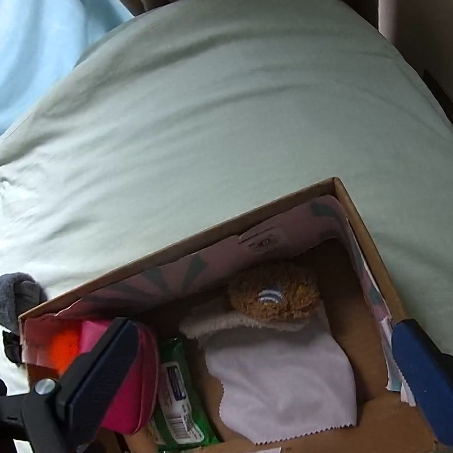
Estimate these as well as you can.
(1) If the orange pompom toy at (x=66, y=345) had been mistakenly moved to exactly where the brown furry plush toy at (x=277, y=290) is, which way would it need to go back in the image, right or left?
Solution: left
(2) If this photo were printed across a two-page spread, which page would the box at (x=315, y=226) be on, right or left?
Solution: right
(3) If the brown furry plush toy at (x=277, y=290) and the green packet at (x=179, y=424) are sorted by x with reverse=False, which ends up last, the green packet at (x=179, y=424) or the brown furry plush toy at (x=277, y=290)?
Solution: the brown furry plush toy
(4) A cursor meant for the green packet at (x=179, y=424) was placed on the orange pompom toy at (x=66, y=345) by mistake. Which direction, as seen in this photo, corrects it: left or right?
Solution: right
(5) If a loop walks image rows from top to bottom, which of the green packet at (x=179, y=424) or the brown furry plush toy at (x=277, y=290) does it hit last?
Solution: the green packet
